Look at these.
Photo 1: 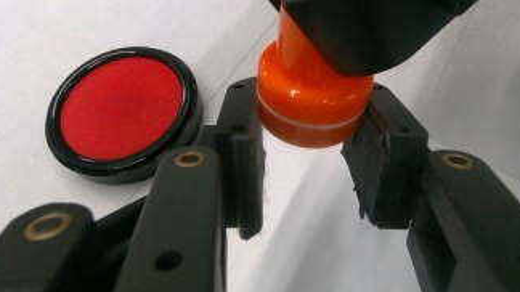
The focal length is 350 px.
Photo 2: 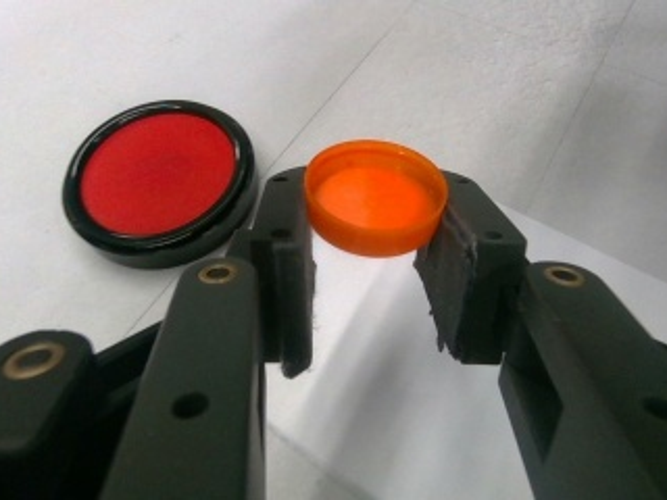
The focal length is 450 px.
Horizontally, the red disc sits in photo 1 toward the left.
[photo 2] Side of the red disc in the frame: left.
